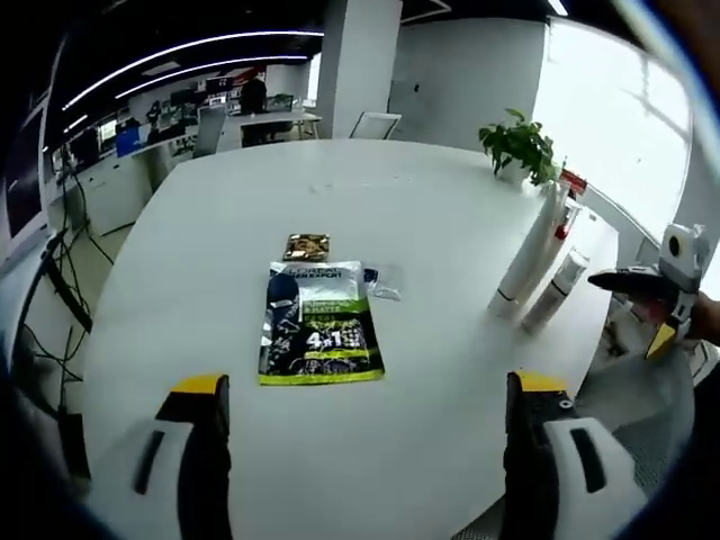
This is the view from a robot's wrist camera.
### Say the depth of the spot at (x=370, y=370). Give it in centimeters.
20.9 centimetres, roughly.

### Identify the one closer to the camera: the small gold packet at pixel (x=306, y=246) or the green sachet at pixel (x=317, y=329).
the green sachet

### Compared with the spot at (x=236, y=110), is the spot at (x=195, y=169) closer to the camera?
Yes

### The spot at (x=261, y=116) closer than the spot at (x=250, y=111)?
Yes

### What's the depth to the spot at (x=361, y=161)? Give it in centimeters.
72.3 centimetres, roughly.

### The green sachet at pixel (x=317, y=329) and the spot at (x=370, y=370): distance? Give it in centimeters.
It's about 6.9 centimetres.

